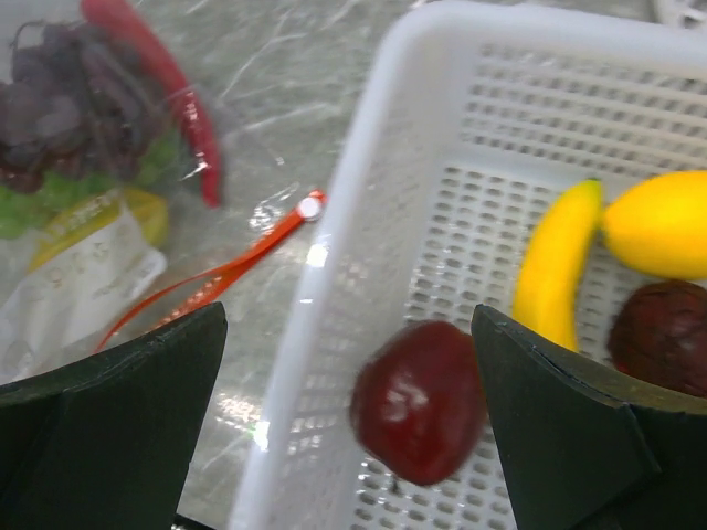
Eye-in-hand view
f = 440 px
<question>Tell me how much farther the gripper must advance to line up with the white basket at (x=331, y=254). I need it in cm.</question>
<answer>approx. 5.3 centimetres</answer>
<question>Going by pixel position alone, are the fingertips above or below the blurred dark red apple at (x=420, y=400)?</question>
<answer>above</answer>
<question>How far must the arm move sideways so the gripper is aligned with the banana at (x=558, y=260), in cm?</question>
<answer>12.1 centimetres right</answer>
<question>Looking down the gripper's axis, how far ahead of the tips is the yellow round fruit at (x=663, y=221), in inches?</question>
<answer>approx. 3.4 inches</answer>
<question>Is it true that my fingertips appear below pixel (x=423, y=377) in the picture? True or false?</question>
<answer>false</answer>
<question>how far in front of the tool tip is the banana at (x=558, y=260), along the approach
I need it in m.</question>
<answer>approx. 0.085 metres</answer>
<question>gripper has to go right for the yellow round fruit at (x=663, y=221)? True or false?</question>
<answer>true</answer>
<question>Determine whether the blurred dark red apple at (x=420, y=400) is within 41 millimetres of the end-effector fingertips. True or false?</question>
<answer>false</answer>
